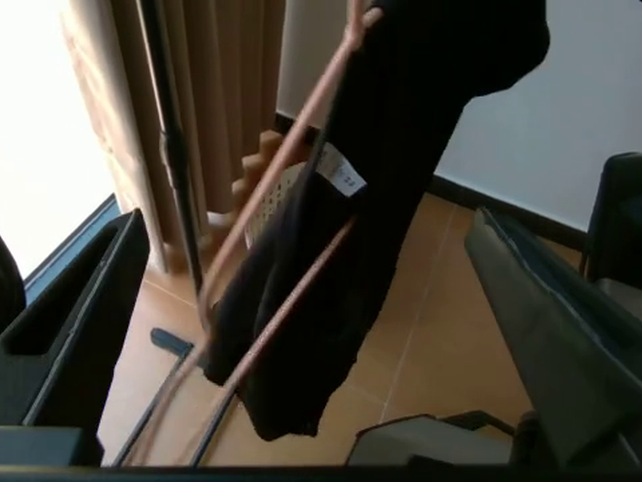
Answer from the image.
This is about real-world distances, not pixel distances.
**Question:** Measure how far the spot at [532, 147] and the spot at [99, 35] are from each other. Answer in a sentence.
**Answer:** It's about 1.29 m.

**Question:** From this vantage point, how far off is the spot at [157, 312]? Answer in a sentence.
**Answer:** It's about 1.27 m away.

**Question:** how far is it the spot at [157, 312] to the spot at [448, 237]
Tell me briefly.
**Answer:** ~1.04 m

